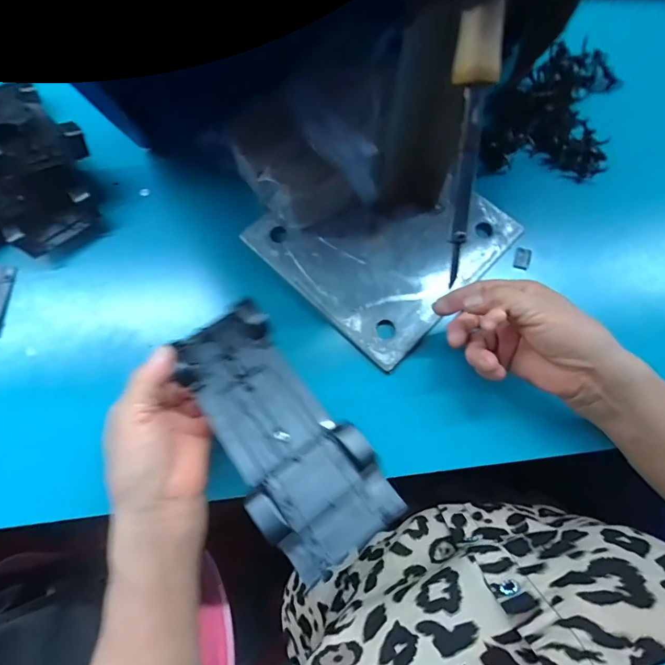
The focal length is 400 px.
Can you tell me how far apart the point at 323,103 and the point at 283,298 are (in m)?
0.18

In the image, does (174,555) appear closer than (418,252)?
Yes

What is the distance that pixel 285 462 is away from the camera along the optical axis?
268 millimetres

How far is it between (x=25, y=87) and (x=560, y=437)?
62.1 centimetres

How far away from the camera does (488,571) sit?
271 millimetres

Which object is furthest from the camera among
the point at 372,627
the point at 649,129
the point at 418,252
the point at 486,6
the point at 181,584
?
the point at 649,129

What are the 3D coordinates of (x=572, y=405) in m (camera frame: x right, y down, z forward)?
(0.181, 0.055, 0.303)

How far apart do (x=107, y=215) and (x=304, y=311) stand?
0.752 feet

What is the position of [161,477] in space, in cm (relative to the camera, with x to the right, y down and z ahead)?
(-11.3, 9.5, 27.0)

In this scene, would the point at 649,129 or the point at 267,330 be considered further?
the point at 649,129

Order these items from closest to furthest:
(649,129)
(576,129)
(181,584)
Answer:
(181,584) → (576,129) → (649,129)

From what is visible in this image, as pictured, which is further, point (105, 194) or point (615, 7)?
point (615, 7)

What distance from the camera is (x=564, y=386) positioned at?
0.29m

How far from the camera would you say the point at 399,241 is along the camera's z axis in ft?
1.28

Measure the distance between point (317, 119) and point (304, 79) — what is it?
0.05 metres

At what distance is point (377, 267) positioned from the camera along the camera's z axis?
38.3cm

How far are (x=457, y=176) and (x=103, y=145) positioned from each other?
0.39m

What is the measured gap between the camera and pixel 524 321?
0.28 m

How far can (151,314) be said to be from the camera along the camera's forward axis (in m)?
0.38

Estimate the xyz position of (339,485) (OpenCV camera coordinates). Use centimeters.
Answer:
(0.4, 9.6, 25.6)

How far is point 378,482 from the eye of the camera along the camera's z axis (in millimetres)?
254

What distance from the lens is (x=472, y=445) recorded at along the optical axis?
0.34 m

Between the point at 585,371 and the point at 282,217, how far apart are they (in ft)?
0.93
